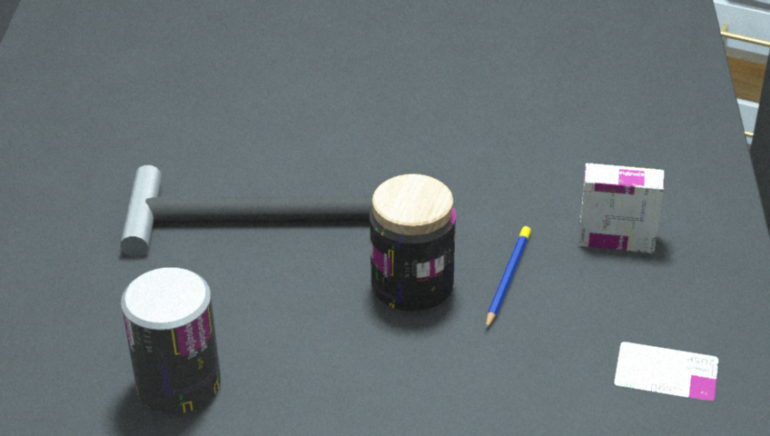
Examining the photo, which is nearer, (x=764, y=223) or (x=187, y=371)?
(x=187, y=371)

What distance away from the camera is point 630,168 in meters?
1.35

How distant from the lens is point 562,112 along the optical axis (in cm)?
156.2

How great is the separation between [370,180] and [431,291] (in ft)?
0.68

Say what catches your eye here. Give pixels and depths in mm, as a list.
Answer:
- jar [412, 242]: 1264 mm
- card [666, 371]: 1262 mm

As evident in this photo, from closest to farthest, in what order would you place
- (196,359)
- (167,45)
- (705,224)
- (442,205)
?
(196,359) → (442,205) → (705,224) → (167,45)

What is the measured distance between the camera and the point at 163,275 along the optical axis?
120.4 centimetres

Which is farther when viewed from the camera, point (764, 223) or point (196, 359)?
point (764, 223)

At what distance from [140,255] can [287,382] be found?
0.23 meters

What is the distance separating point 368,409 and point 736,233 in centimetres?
42.6

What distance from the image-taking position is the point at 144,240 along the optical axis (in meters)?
1.38

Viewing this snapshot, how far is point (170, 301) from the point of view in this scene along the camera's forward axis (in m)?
1.18

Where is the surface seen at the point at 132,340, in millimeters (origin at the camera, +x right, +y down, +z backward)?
(-210, 101, -1187)

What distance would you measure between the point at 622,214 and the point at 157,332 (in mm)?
465

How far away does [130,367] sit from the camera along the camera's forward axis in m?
1.27

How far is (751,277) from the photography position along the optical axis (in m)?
1.36

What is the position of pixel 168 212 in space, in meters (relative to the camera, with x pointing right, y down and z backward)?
(-0.214, -0.006, -1.409)

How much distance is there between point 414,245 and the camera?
126.6 centimetres
